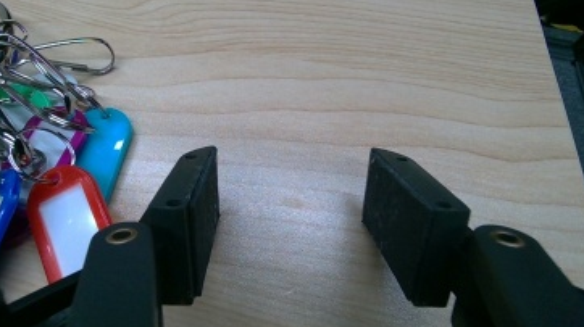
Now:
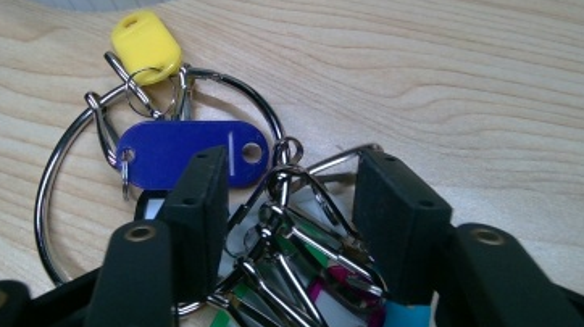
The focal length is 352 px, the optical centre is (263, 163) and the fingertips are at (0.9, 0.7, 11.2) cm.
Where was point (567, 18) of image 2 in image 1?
out of view
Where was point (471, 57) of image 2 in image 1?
out of view
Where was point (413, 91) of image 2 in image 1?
[147, 3]
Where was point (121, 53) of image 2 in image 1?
out of view
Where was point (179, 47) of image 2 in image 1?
out of view
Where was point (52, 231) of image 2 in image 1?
out of view
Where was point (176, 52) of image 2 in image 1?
out of view
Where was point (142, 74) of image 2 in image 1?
out of view
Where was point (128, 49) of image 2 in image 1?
out of view
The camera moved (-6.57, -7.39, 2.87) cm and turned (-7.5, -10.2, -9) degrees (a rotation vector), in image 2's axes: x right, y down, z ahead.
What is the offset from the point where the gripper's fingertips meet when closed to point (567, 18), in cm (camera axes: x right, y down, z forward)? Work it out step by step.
In image 1: out of view, so can't triangulate
Depth ~ 13.3 cm
Right of the camera ~ 11.6 cm
Down from the camera ~ -5.6 cm
From the fingertips = (right, down, depth) - fingertips = (11.6, -5.6, 13.3) - (0.9, 0.7, 11.2) = (10.7, -6.3, 2.1) cm
Would closing now pinch that exact spot? no
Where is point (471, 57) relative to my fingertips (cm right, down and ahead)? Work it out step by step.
In image 1: out of view, so can't triangulate
Depth ~ 13.0 cm
Right of the camera = (x - centre x) * depth / focal length = (471 - 263) * 13.0 / 352 = 7.7 cm
Down from the camera = (y - centre y) * depth / focal length = (57 - 163) * 13.0 / 352 = -3.9 cm
From the fingertips = (right, down, depth) - fingertips = (7.7, -3.9, 13.0) - (0.9, 0.7, 11.2) = (6.8, -4.6, 1.8) cm
Would closing now pinch that exact spot? no
